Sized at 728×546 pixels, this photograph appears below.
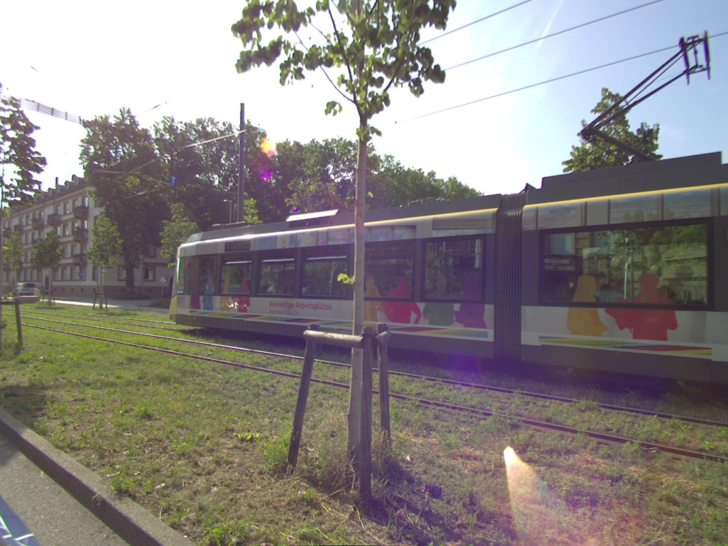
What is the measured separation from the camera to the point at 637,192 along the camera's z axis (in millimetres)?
7056

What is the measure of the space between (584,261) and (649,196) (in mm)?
1281

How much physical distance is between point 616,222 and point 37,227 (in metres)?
85.5

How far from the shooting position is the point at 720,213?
6356 mm

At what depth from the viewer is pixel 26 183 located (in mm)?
9712

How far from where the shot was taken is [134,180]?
52773 millimetres

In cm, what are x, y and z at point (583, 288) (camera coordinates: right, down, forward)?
(354, 25, 746)

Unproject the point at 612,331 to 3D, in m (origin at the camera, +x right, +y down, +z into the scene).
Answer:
(3.79, 0.87, 7.09)

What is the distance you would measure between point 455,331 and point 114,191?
52329 mm

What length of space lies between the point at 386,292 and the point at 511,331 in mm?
3062

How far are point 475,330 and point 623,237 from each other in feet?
9.31

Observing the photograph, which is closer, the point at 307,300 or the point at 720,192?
the point at 720,192

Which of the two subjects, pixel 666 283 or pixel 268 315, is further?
pixel 268 315

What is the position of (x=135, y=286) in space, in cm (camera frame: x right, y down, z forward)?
(-3039, 175, 5917)

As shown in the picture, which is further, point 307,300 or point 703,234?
point 307,300

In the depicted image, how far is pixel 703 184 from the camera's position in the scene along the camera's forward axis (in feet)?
21.6

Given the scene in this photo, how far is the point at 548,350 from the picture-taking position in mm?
7645

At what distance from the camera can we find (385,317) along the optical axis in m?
9.75

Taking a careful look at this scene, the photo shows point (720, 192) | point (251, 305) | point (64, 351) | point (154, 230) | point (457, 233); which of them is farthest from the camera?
point (154, 230)

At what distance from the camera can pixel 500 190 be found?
9222mm

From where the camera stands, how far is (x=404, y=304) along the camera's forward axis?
947 cm

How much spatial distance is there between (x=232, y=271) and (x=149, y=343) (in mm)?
4473

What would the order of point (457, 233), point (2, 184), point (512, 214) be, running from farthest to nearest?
1. point (2, 184)
2. point (457, 233)
3. point (512, 214)
